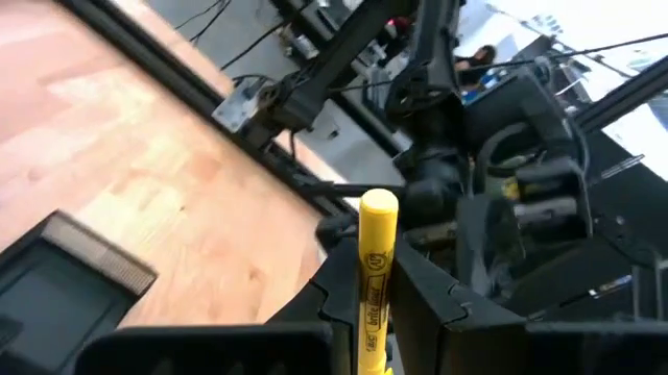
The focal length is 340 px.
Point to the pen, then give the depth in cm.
<377, 273>, 9.0 cm

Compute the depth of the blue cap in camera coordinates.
No blue cap visible.

